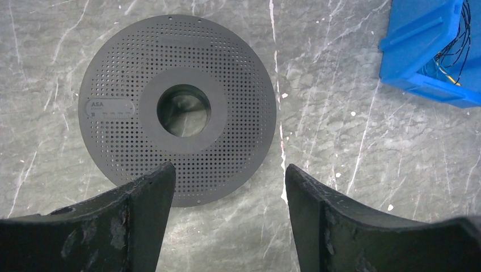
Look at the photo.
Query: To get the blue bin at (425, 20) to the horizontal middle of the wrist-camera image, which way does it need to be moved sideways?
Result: left
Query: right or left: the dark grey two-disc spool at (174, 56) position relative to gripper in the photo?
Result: left
